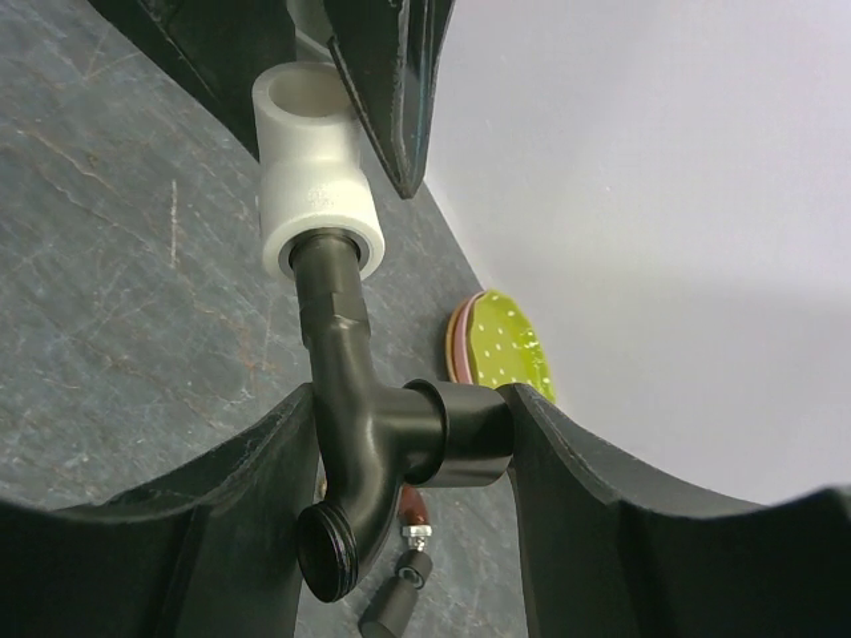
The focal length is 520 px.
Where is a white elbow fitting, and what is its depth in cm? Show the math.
Location: (314, 186)
Endpoints: (262, 173), (359, 168)
Span in the image = sqrt((359 - 262)^2 + (173 - 168)^2) = 97 px
Real span ≈ 2.9 cm
Distance from the camera = focal length * real span / span in the image = 520 * 2.9 / 97 = 15.5 cm
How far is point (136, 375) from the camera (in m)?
0.284
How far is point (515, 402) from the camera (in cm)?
13.4
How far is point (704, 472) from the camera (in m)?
0.746
